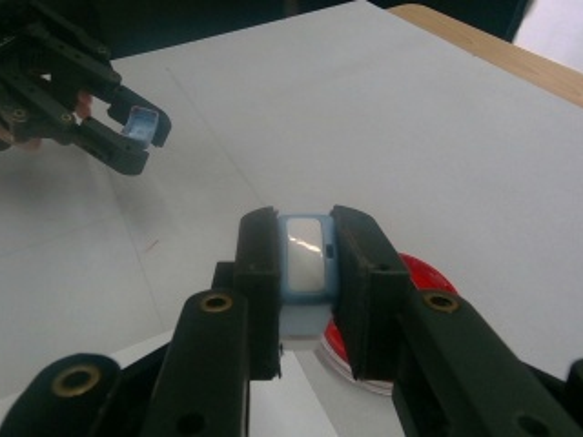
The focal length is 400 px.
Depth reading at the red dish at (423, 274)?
~22.4 cm
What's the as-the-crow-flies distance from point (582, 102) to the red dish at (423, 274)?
~31.2 cm
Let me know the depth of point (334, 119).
~35.4 cm
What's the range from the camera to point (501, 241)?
~25.9 cm
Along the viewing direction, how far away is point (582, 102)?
~40.3 cm
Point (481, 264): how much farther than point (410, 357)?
~17.5 cm
